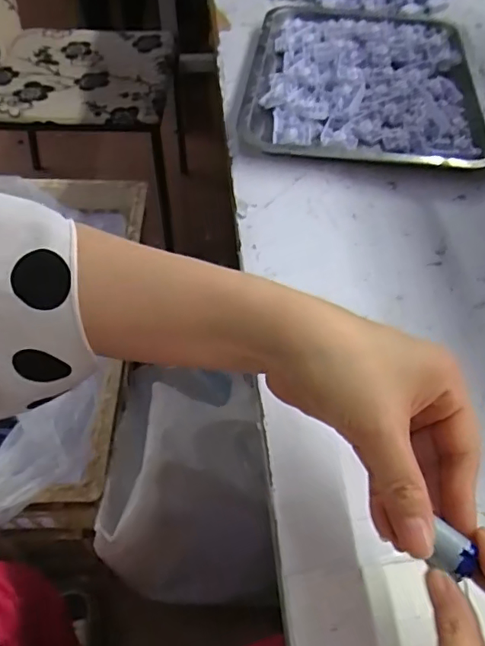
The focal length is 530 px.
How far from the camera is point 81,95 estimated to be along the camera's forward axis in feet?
3.956

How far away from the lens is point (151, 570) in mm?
773

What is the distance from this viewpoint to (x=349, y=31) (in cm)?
68.5

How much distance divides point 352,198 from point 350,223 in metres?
0.034

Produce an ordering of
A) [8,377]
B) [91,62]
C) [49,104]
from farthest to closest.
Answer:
1. [91,62]
2. [49,104]
3. [8,377]

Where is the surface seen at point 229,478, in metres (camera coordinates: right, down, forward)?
(-0.018, 0.214, 0.734)

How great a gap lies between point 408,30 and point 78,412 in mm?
656

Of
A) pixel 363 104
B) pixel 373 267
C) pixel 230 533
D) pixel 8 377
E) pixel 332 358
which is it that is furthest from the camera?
pixel 230 533

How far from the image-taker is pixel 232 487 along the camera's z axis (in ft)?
2.425

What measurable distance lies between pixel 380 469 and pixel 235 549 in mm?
622

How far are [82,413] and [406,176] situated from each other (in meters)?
0.474

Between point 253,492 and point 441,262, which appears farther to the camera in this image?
point 253,492

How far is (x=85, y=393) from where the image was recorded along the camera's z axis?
2.300 ft

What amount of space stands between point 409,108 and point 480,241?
20.5 cm

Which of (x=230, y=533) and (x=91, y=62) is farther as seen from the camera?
(x=91, y=62)

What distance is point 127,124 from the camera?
1154 millimetres

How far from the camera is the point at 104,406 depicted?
0.696 meters

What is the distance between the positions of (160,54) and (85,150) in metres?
0.347

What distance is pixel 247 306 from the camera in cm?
24.6

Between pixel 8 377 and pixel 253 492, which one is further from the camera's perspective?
pixel 253 492

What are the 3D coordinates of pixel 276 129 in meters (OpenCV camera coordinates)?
(0.034, -0.195, 0.533)

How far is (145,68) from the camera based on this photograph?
1299 millimetres

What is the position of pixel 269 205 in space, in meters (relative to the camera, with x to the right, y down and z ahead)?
(0.024, -0.107, 0.483)
